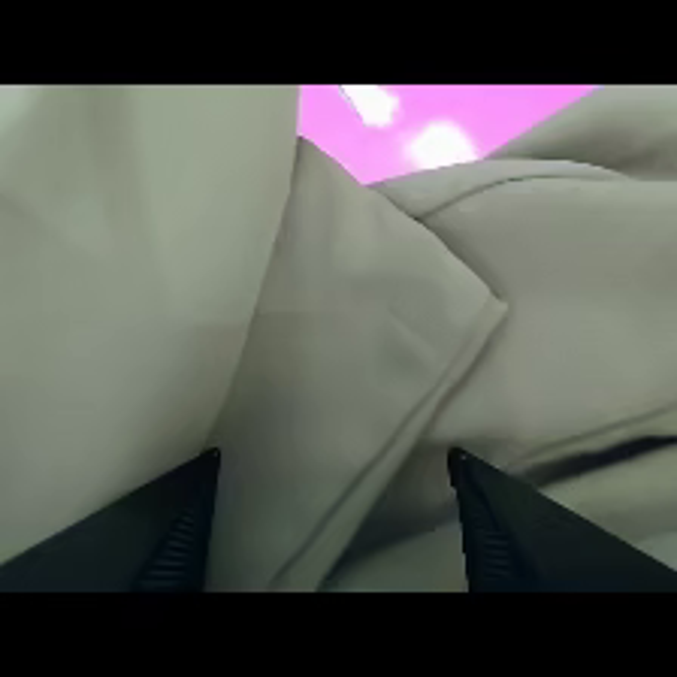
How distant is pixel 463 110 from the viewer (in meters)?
0.18

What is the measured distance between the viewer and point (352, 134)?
0.18 meters

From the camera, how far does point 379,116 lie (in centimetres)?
18.2

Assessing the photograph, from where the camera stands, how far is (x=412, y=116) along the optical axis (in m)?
0.18

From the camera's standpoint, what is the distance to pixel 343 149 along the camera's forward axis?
0.18 metres
